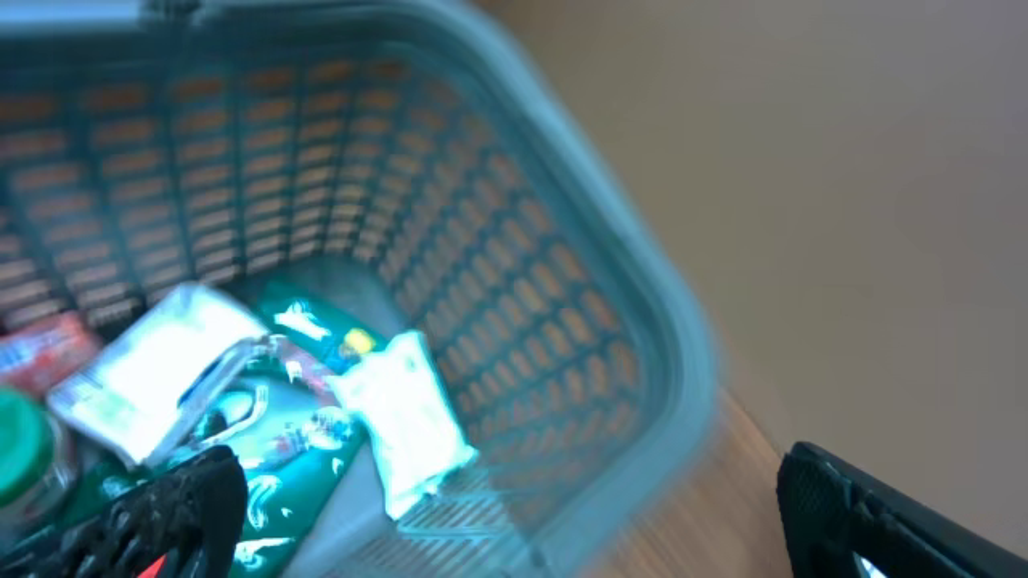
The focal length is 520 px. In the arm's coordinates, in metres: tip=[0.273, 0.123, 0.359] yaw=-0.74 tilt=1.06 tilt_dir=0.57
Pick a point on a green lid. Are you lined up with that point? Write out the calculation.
Green lid: pixel (26, 435)
Where the gripper would land if lowered straight down: (305, 564)
Gap right in the picture ≈ -0.153 m
Gap up in the picture ≈ 0.049 m
Picture right, in the arm's axes = (cos(yaw), sin(yaw)) = (cos(-0.74), sin(-0.74)) = (0.738, -0.674)
Picture up, in the arm's axes = (-sin(yaw), cos(yaw)) = (0.674, 0.738)
Move = gap right × picture right + gap up × picture up = -0.153 × (0.738, -0.674) + 0.049 × (0.674, 0.738) = (-0.080, 0.139) m
Target = tip + move = (0.273, 0.123) + (-0.080, 0.139) = (0.193, 0.262) m
Length of the move = √((-0.080)² + 0.139²) = 0.160 m
Lined up (within 0.02 m)? 0.160 ≥ 0.02, so no
